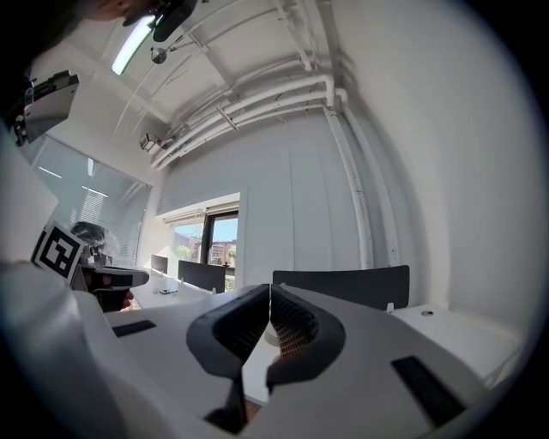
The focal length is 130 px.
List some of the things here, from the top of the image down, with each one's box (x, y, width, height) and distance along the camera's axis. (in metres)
1. white pipe: [158, 92, 168, 78]; 1.615 m
2. white pipe: [343, 105, 58, 162]; 0.696 m
3. white pipe: [324, 108, 49, 161]; 0.885 m
4. window: [203, 211, 35, 81]; 1.649 m
5. window: [172, 218, 31, 44]; 1.821 m

